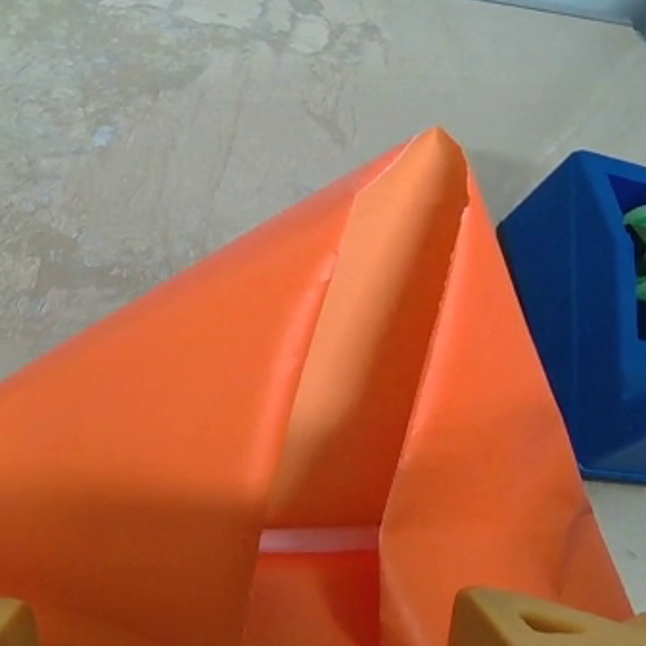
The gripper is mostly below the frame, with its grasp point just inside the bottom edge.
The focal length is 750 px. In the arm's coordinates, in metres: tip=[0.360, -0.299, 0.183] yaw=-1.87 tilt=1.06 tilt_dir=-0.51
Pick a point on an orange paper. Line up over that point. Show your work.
Orange paper: pixel (259, 426)
Going straight down, the gripper lands at: (238, 626)
Error right in the picture ≈ -0.004 m
Error up in the picture ≈ 0.020 m
Picture right, in the arm's axes = (cos(yaw), sin(yaw)) = (cos(-1.87), sin(-1.87)) = (-0.295, -0.956)
Picture up, in the arm's axes = (-sin(yaw), cos(yaw)) = (0.956, -0.295)
Move = error right × picture right + error up × picture up = -0.004 × (-0.295, -0.956) + 0.020 × (0.956, -0.295) = (0.020, -0.002) m
New position = tip + move = (0.360, -0.299) + (0.020, -0.002) = (0.380, -0.301) m
Length of the move = √(0.020² + (-0.002)²) = 0.02010 m
Lined up before the move (within 0.02 m)? 0.02010 ≥ 0.02, so no
